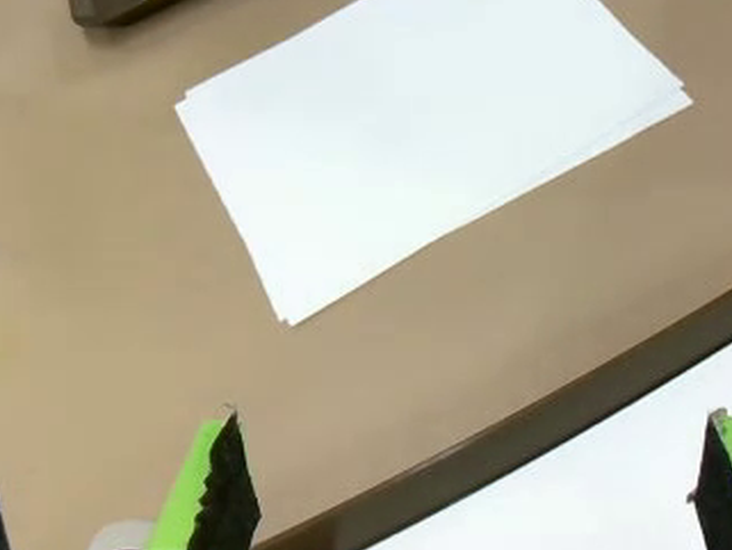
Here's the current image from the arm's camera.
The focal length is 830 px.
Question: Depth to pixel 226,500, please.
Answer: Pixel 226,500 sits 13.0 cm from the camera.

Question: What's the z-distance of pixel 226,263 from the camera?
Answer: Along the camera's viewing axis, pixel 226,263 is 51.6 cm out.

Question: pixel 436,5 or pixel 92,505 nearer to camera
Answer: Out of pixel 436,5 and pixel 92,505, closest to the camera is pixel 92,505.

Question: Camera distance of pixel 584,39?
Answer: From where the picture was taken, pixel 584,39 is about 53.2 cm away.

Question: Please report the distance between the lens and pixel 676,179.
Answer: Seen from the camera, pixel 676,179 lies at a depth of 47.0 cm.

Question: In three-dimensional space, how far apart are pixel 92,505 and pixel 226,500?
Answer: Going straight from pixel 92,505 to pixel 226,500 covers 37.8 cm.

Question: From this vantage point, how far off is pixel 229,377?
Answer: The distance from the camera to pixel 229,377 is 48.2 cm.

